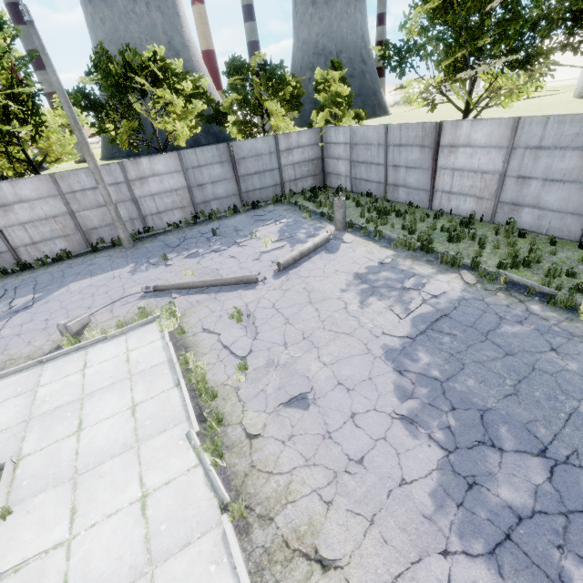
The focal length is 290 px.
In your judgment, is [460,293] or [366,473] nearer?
[366,473]

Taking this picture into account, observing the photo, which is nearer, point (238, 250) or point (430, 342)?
point (430, 342)

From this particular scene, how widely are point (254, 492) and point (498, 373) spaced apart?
16.4 feet

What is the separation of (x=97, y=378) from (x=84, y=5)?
91507 mm

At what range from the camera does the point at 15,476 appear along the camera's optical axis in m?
5.09

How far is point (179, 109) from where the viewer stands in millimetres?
19031

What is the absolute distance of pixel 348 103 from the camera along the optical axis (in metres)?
18.8

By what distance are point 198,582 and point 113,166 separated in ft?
53.4

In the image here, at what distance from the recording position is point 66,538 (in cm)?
420

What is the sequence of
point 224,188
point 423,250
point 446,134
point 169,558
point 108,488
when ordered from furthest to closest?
point 224,188
point 446,134
point 423,250
point 108,488
point 169,558

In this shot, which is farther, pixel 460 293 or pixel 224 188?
pixel 224 188

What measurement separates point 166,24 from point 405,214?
80.6 meters

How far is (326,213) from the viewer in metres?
15.2

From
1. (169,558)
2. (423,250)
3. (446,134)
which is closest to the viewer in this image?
(169,558)

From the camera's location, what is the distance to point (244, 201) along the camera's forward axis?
18.3 meters

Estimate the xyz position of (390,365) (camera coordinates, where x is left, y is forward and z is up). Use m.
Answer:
(-2.10, 6.20, -1.58)

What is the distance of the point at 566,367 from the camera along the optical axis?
5637mm

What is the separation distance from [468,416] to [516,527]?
1542 millimetres

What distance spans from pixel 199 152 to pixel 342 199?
29.6 feet

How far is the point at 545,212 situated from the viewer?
33.3ft

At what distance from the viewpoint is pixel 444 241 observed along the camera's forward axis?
10.9m

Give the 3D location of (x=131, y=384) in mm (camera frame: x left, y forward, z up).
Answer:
(3633, 6625, -2122)

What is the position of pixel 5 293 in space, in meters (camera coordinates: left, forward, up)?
(11.46, 11.70, -0.09)
